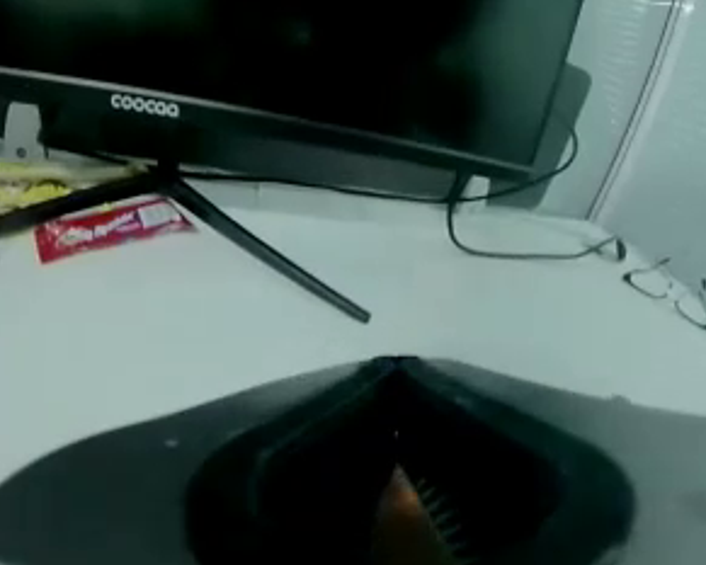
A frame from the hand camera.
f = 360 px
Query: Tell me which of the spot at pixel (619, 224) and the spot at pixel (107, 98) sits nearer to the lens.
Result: spot at pixel (107, 98)
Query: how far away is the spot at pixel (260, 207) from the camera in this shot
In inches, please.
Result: 13.8
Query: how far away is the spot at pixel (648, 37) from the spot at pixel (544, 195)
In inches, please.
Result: 14.8
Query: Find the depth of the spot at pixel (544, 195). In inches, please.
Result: 21.5
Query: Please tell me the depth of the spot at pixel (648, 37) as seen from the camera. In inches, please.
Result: 17.4
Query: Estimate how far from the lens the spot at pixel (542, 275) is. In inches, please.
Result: 16.2
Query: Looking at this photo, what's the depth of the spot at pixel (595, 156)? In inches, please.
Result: 22.6
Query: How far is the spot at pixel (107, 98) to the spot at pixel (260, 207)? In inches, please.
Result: 7.2
